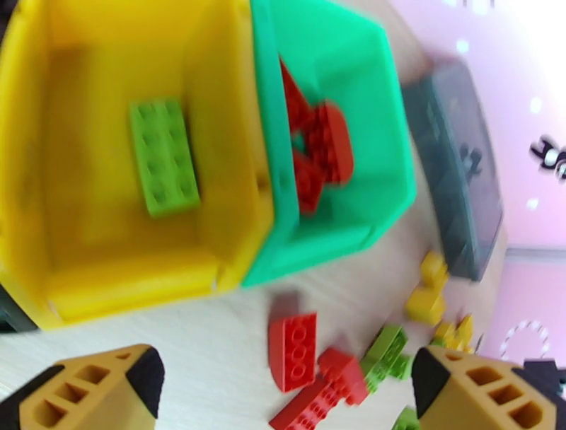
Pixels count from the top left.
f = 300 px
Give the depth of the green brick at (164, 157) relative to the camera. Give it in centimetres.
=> 15.3
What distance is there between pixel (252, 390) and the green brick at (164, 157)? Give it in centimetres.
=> 18.6
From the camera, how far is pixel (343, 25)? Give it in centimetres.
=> 17.5
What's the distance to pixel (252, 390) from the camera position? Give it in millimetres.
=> 210
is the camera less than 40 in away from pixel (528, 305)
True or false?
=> true
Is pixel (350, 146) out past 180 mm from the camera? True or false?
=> true
